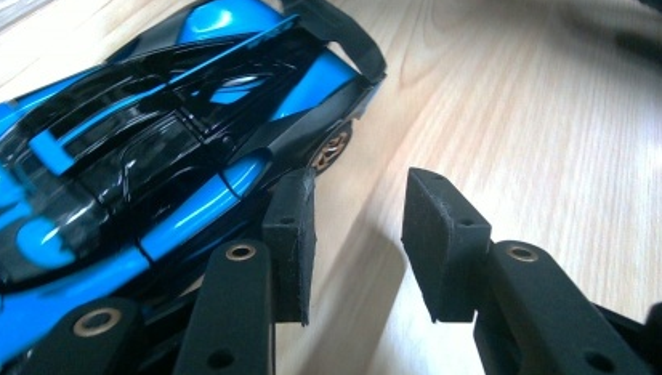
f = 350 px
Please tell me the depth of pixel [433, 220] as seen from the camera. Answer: Roughly 8.0 cm.
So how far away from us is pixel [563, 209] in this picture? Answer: Roughly 13.0 cm from the viewpoint.
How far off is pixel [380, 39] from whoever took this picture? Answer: It's 15.9 cm away.
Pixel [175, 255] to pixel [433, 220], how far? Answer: They're about 5.7 cm apart.
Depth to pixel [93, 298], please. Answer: Looks like 6.5 cm.
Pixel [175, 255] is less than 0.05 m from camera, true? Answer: no
